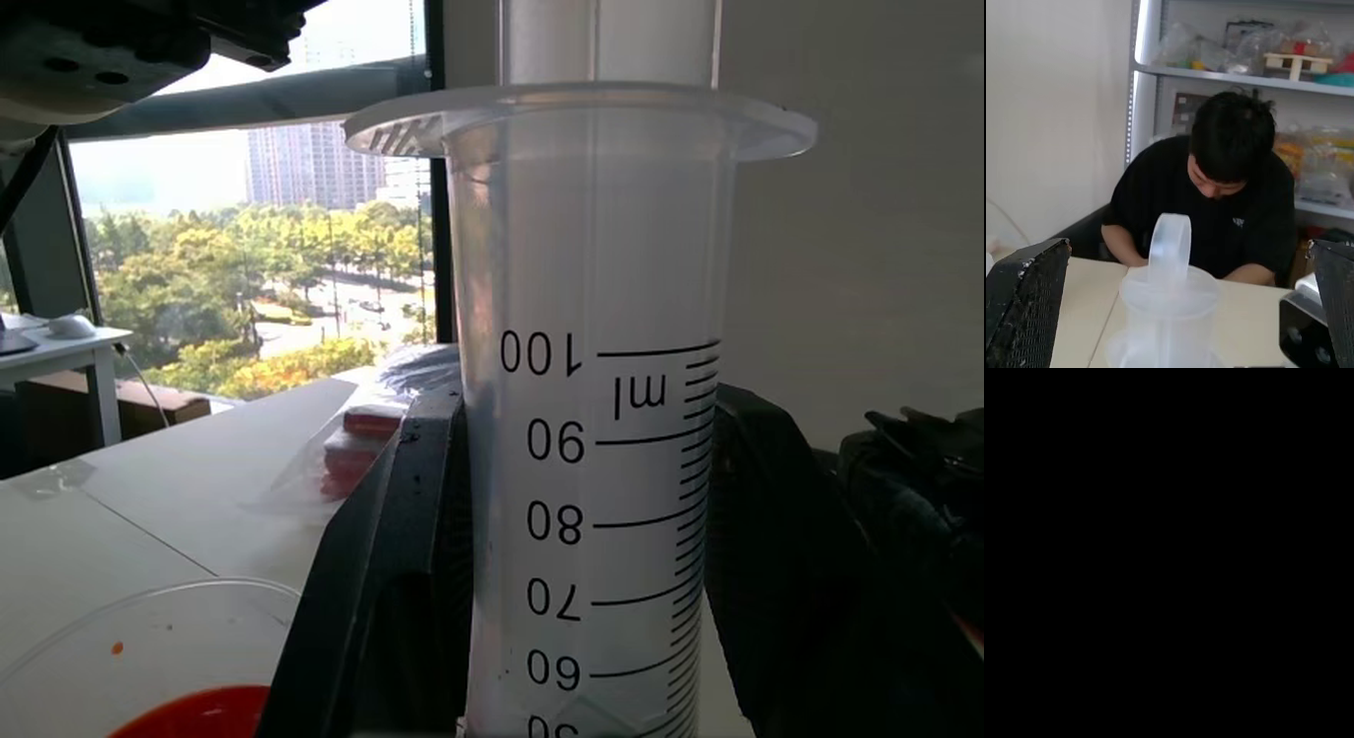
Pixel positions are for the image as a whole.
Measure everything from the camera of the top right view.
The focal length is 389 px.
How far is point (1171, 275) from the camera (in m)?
0.150
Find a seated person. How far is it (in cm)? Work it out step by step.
Position in the image: (1233, 200)
Opposite edges: (1125, 170), (1294, 194)
Size in the image = sqrt((1294 - 1125)^2 + (194 - 170)^2) = 171 px
Actual size: about 44.2 cm
Distance = focal length * actual size / size in the image = 389 * 44.2 / 171 = 100.5 cm
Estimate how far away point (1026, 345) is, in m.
0.072
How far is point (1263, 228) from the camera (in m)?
0.986
